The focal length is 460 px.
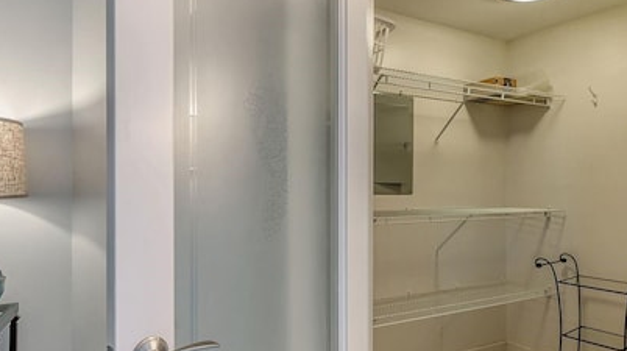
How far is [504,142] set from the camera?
132 inches

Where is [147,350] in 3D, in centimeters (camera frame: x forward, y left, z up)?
(76, 28, -29)

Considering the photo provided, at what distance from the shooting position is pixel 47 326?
1.87 meters

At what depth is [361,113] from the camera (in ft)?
4.21

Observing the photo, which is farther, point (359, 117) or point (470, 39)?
point (470, 39)

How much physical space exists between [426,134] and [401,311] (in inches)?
43.0

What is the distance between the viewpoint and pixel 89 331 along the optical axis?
5.97ft

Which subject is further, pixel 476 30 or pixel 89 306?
pixel 476 30

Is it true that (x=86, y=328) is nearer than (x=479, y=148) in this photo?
Yes

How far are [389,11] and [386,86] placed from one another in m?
0.53

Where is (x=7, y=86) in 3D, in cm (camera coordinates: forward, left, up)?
(181, 123, 36)

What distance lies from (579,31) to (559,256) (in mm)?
1412

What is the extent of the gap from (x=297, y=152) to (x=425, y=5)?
1921mm

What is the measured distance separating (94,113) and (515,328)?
297 cm

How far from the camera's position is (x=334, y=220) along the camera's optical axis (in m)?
1.25

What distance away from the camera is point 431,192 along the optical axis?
2.97 meters

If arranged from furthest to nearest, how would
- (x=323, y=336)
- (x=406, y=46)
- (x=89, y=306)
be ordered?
(x=406, y=46) → (x=89, y=306) → (x=323, y=336)

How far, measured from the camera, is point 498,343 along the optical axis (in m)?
3.25

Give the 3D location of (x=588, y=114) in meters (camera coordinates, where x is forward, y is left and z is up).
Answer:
(2.93, -1.68, 0.37)

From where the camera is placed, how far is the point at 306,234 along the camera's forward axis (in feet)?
4.04

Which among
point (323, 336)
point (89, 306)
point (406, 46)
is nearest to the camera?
point (323, 336)

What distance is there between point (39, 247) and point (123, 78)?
4.73ft

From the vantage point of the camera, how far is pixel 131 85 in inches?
30.2
